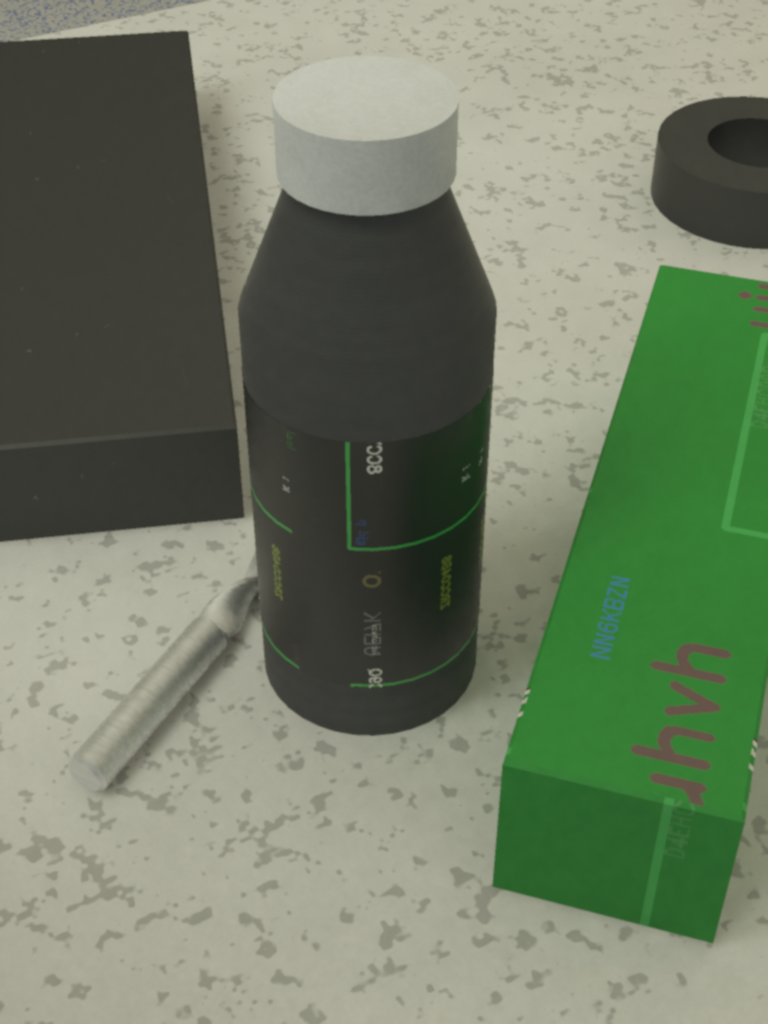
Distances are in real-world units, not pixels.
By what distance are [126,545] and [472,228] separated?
0.551ft

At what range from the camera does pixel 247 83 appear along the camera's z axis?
1.755 ft

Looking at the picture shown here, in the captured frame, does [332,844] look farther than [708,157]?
No

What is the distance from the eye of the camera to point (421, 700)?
0.31m

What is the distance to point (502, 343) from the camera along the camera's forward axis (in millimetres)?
415

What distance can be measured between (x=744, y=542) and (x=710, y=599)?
0.02m

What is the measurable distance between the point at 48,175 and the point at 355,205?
0.707 ft

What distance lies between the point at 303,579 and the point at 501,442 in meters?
0.11

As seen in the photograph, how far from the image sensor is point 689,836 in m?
0.26

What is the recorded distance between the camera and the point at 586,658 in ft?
0.91

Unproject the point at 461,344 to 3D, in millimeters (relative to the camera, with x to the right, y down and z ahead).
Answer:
(13, -28, 255)

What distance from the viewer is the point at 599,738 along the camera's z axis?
0.858 feet

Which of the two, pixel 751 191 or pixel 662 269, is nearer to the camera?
pixel 662 269

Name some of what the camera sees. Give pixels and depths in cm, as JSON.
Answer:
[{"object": "box", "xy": [655, 633], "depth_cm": 28.1}]

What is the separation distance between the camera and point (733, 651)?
10.91 inches

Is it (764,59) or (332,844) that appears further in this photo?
(764,59)

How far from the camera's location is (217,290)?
383 mm

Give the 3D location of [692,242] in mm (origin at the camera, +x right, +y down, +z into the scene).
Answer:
(93, -82, 455)
